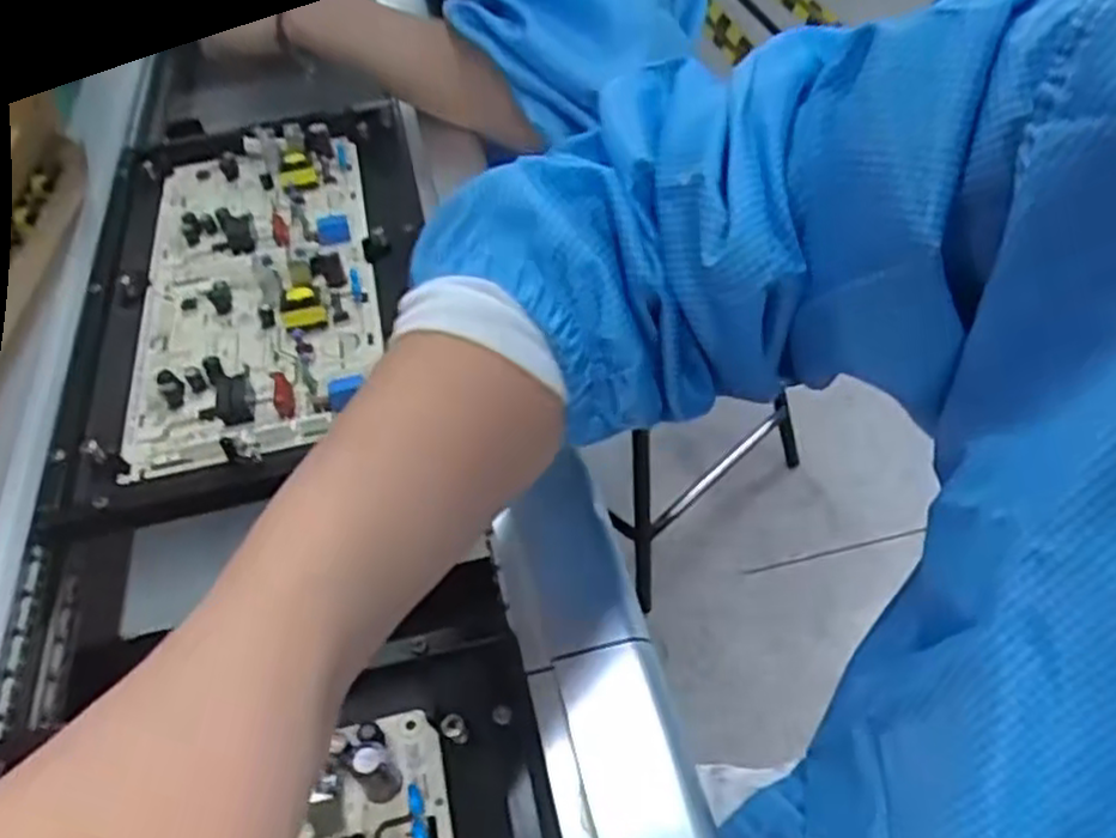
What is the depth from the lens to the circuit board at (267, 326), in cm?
49.5
